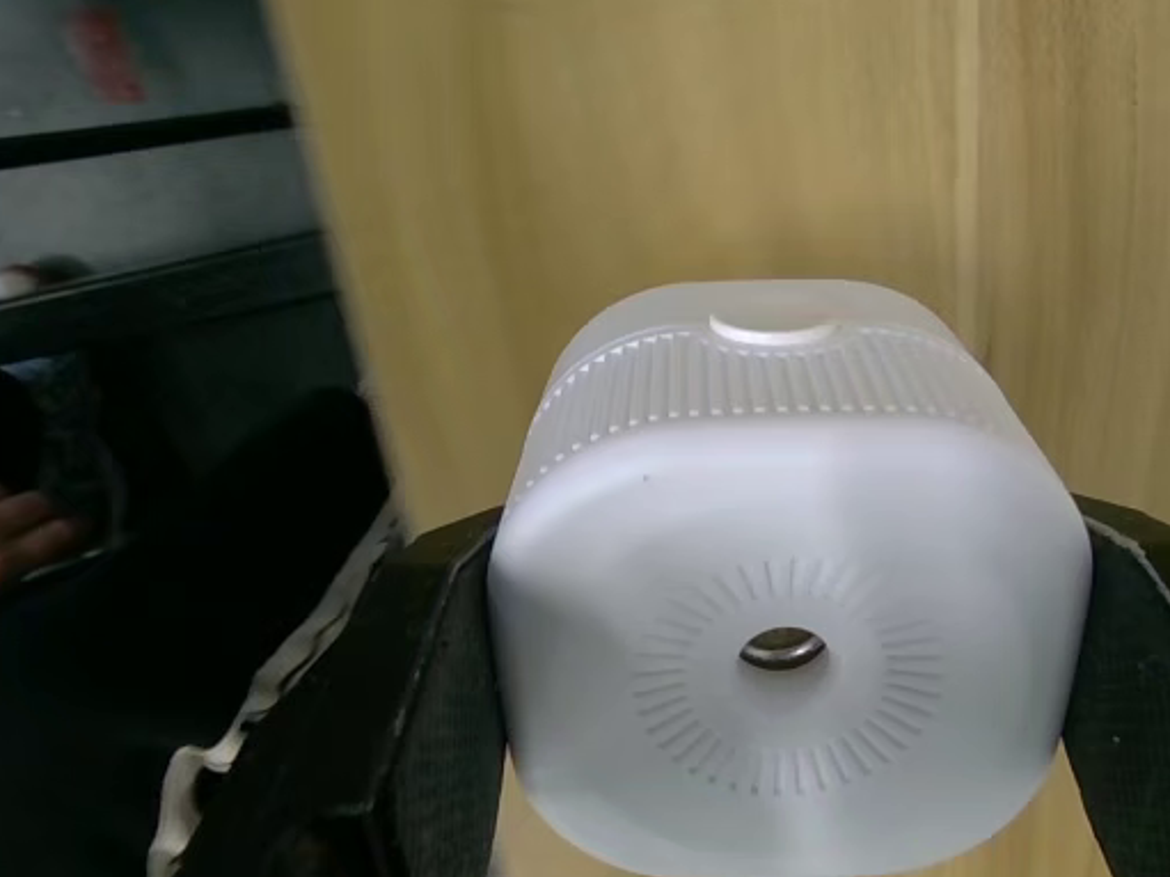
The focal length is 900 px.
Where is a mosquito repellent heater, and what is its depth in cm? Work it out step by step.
Position in the image: (793, 559)
Opposite edges: (499, 527), (1075, 658)
Apparent span = sqrt((1075 - 499)**2 + (658 - 527)**2) = 591 px
Actual span ~ 5.6 cm
Depth = focal length * actual span / apparent span = 900 * 5.6 / 591 = 8.5 cm
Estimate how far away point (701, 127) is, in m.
0.123
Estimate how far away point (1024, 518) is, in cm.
7.8
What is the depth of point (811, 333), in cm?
9.1
